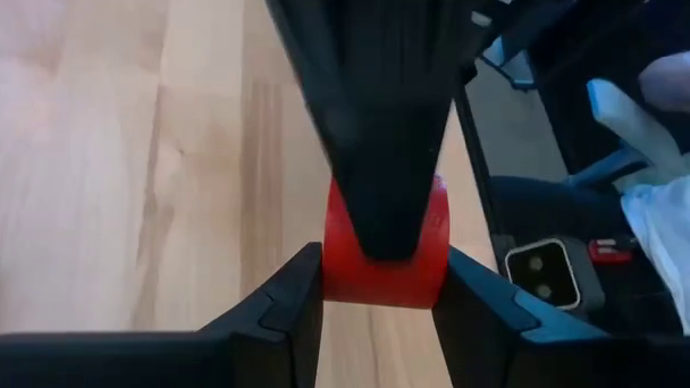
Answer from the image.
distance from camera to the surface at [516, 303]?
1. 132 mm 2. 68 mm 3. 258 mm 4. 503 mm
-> 2
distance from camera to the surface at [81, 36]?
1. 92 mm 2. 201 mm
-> 2
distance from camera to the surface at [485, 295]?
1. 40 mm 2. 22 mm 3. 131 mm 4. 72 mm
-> 4
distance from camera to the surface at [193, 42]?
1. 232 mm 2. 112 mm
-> 1
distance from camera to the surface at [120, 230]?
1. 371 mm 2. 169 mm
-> 2
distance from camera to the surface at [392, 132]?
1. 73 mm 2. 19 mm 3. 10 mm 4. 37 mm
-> 1
